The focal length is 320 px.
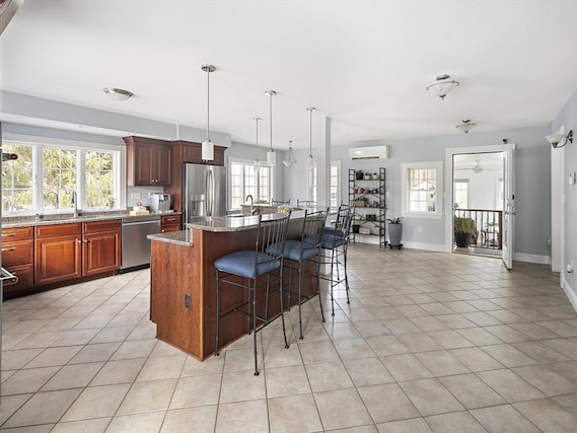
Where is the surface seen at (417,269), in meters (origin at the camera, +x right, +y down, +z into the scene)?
(2.15, 0.88, 5.31)

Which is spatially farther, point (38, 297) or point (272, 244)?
point (38, 297)

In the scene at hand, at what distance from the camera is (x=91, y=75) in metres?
3.41

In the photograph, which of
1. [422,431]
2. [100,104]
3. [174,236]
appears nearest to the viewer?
[422,431]

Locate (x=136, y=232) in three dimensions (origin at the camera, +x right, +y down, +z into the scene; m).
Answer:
(-2.38, 0.25, 5.14)

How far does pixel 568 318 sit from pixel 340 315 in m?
2.32

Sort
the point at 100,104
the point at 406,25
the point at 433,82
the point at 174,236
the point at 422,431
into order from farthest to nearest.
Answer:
the point at 100,104 → the point at 433,82 → the point at 174,236 → the point at 406,25 → the point at 422,431

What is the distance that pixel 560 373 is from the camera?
223cm

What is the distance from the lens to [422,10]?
2128mm

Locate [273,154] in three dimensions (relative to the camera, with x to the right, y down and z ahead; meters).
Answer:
(-0.21, -0.88, 4.59)

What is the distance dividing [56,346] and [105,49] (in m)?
2.54

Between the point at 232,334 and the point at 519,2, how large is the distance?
3.20m

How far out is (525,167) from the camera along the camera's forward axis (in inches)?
231

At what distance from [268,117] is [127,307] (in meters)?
3.38

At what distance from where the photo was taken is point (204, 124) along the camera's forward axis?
5.80 meters

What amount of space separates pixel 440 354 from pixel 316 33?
269cm

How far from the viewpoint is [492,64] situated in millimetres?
2999

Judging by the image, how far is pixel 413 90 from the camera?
3796mm

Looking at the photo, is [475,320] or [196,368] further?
[475,320]

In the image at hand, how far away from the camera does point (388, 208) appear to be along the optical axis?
754 cm

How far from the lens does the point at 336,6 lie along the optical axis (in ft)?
6.85

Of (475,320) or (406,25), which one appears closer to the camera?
(406,25)

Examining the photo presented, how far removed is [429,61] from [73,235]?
4783 mm
